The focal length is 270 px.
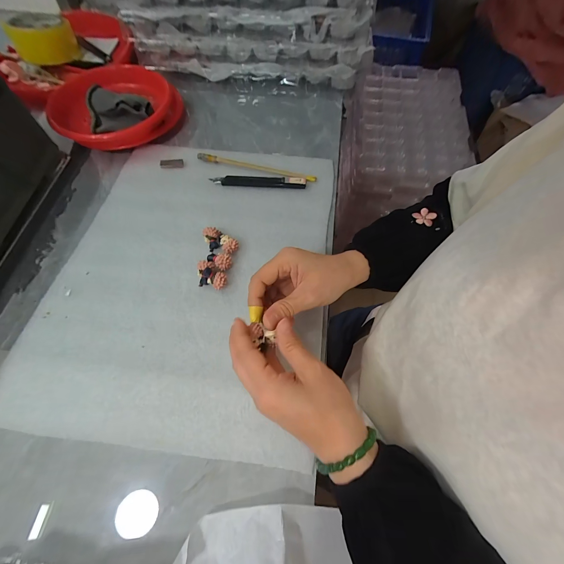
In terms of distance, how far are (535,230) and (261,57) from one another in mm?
475

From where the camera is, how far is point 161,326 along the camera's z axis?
309mm

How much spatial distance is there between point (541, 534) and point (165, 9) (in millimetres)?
689

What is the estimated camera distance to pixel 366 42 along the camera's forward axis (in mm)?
433

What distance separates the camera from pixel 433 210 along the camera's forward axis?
0.319 meters

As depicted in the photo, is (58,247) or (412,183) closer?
(58,247)

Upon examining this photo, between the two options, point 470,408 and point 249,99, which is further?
point 249,99

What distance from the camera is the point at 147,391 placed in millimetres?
280

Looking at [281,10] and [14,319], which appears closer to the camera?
[14,319]

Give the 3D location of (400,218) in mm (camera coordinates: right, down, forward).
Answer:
(141, -75, 323)

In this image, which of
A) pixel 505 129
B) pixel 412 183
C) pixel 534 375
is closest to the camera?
pixel 534 375

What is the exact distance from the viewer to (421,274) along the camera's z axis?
10.29 inches

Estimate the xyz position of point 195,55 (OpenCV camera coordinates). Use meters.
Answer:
(-0.147, -0.387, 0.462)

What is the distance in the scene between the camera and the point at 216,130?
17.66 inches

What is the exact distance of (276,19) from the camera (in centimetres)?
41.1

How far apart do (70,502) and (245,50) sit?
62.8 centimetres

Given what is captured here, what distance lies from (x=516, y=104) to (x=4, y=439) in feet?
7.234

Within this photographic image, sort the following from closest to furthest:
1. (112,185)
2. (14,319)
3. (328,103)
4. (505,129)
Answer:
(14,319) → (112,185) → (328,103) → (505,129)

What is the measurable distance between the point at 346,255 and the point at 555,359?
166mm

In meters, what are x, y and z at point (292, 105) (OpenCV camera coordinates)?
(0.019, -0.322, 0.494)

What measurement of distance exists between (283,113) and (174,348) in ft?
1.465

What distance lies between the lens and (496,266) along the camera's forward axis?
196 millimetres

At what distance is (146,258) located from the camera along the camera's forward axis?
1.140ft
